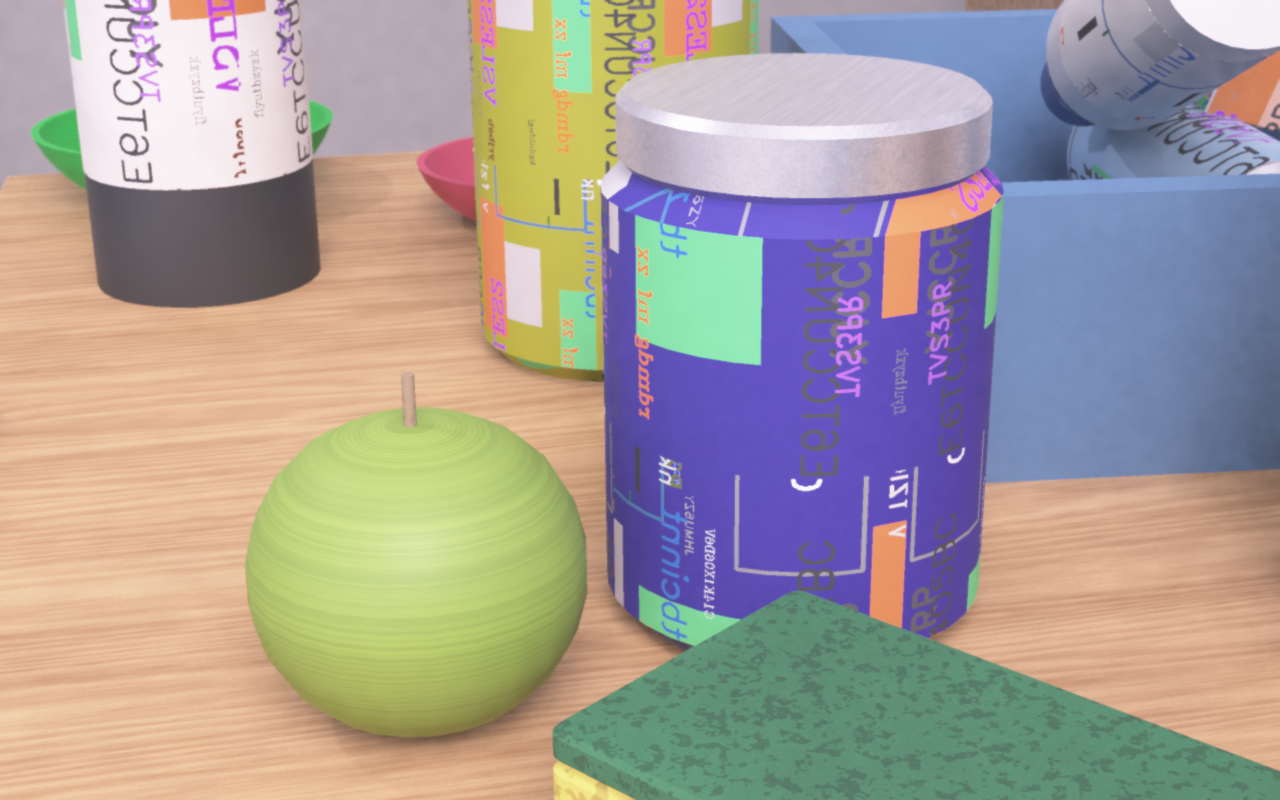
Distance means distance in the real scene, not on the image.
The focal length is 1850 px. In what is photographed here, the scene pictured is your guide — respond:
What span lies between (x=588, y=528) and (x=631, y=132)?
0.396 feet

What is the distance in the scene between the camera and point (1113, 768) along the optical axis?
28.8 centimetres

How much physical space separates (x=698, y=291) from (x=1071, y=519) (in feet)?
0.473

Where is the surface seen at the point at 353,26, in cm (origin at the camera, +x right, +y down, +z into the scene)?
(-59.8, -78.0, 385.7)

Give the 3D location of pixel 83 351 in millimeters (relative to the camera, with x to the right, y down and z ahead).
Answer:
(-171, -15, 569)

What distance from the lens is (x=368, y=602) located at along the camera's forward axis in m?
0.327

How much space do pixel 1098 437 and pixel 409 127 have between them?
3.642m

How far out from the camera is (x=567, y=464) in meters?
0.483

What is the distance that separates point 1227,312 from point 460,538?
0.225m

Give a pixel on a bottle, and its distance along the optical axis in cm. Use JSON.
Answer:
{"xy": [1149, 56], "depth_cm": 51.6}

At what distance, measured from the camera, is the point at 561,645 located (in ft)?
1.146

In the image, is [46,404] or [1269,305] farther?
[46,404]

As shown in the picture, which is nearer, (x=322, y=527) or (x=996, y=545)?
(x=322, y=527)

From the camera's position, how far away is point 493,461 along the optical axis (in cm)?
34.2

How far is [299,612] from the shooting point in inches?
13.07

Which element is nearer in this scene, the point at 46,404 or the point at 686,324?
the point at 686,324

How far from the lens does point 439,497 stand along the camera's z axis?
331 mm

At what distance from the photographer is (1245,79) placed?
0.604 metres
